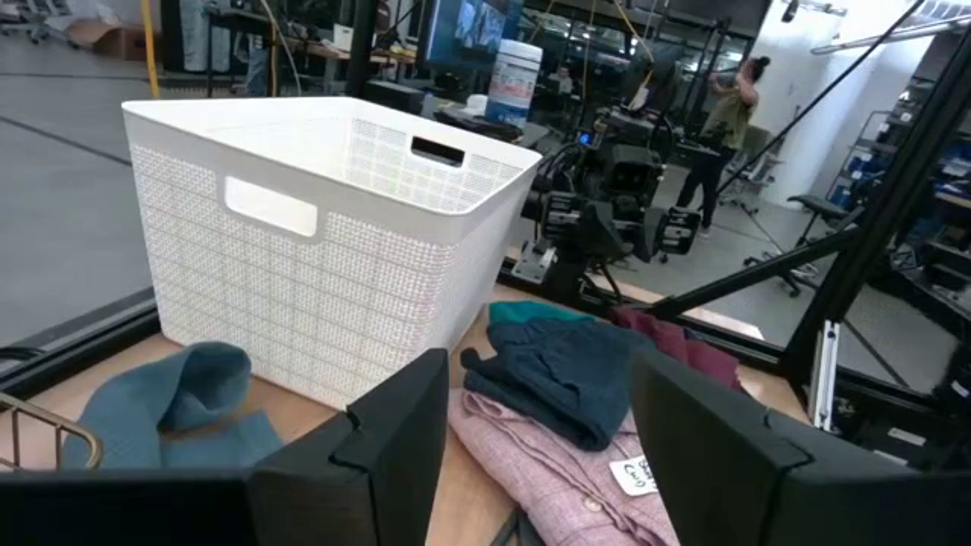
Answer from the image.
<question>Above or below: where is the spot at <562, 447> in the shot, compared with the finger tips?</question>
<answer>Below</answer>
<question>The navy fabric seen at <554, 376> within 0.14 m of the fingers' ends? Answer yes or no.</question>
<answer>No</answer>
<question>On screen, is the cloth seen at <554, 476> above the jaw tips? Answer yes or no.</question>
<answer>No</answer>
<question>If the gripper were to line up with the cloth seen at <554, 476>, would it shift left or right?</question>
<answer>Right</answer>
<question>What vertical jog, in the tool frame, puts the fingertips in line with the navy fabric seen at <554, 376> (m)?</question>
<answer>0.182 m down</answer>
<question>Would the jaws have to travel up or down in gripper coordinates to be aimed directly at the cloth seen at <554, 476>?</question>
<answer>Down</answer>
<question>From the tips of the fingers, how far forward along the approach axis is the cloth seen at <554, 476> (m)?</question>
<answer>0.211 m</answer>
